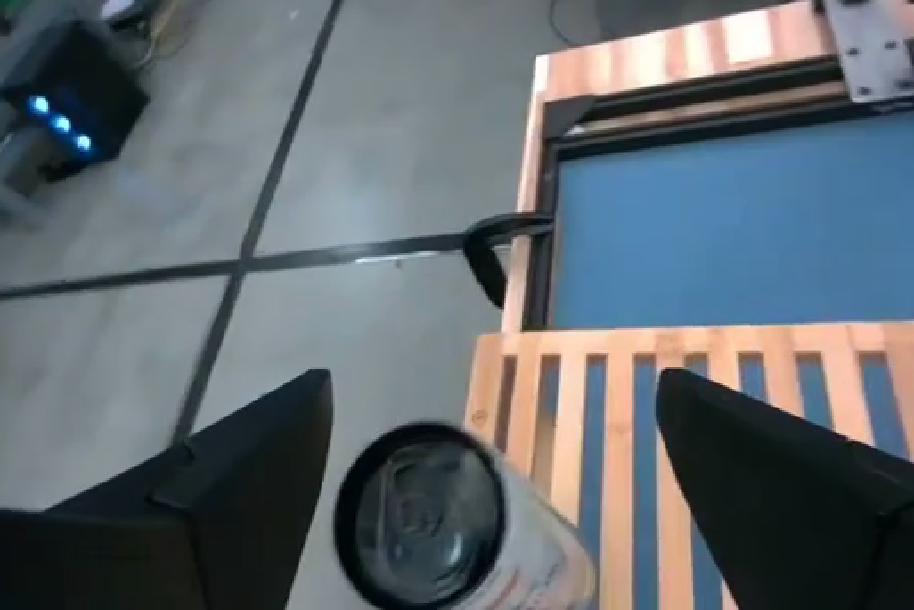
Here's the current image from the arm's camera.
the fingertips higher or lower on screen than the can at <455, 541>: higher
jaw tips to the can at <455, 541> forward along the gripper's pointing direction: 2.9cm
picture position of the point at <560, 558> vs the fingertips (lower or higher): lower
